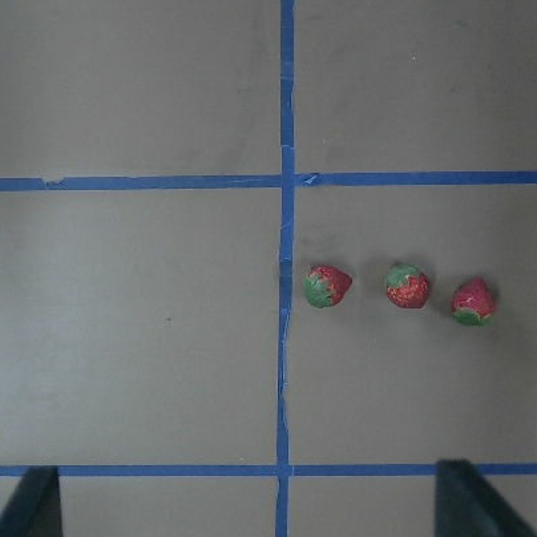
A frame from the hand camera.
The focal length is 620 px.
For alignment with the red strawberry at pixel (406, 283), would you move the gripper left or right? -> right
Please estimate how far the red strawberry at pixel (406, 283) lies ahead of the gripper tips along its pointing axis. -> ~29.9 cm
